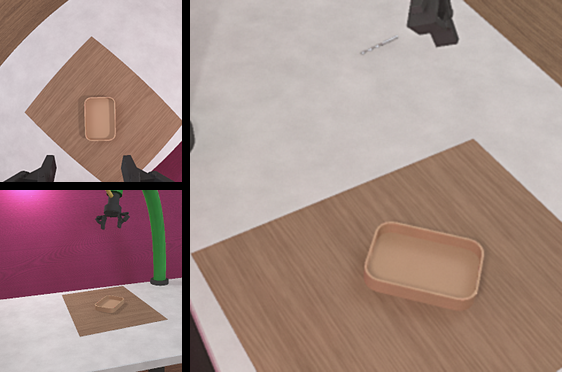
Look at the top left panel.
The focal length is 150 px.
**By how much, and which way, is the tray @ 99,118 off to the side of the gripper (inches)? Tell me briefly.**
About 1.1 in to the right, I think.

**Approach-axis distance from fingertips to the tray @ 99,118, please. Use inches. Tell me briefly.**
I'd say 11.0 in.

